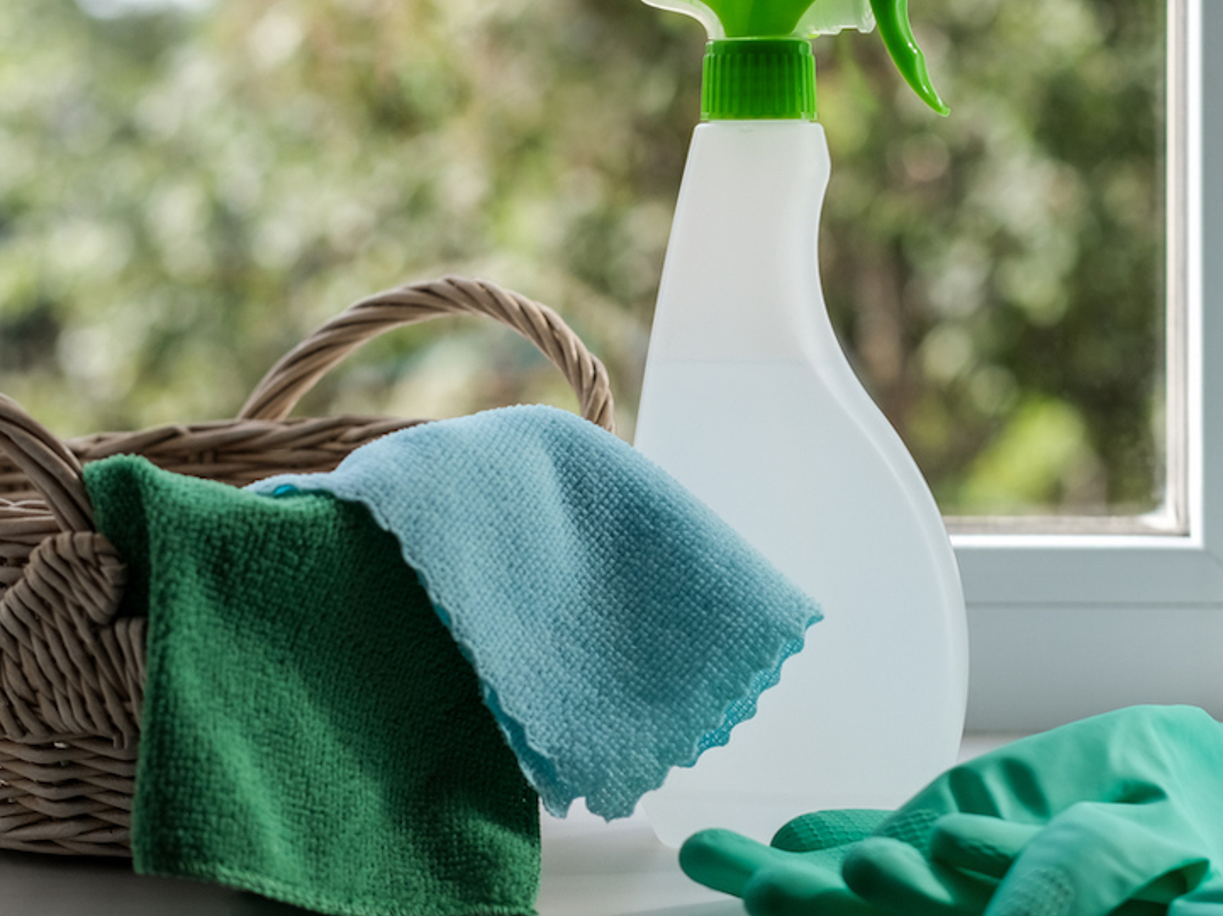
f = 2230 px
Depth of the blue microfiber cloth seen at (579, 592) from the viewer? Give it in mm. Tell me briefly.
=> That's 608 mm.
Say the depth of the green rubber glove seen at (1195, 833). Give it in mm. Tell me briefly.
=> 617 mm from the camera.
What's the distance to the green microfiber cloth seen at (307, 709) from the camera position? Give it in mm. Tell me briefly.
=> Close to 575 mm.
Depth estimate for the white plastic spray bottle seen at (798, 379), please. Give it in mm. Tell me briefly.
=> The white plastic spray bottle seen at (798, 379) sits about 663 mm away.
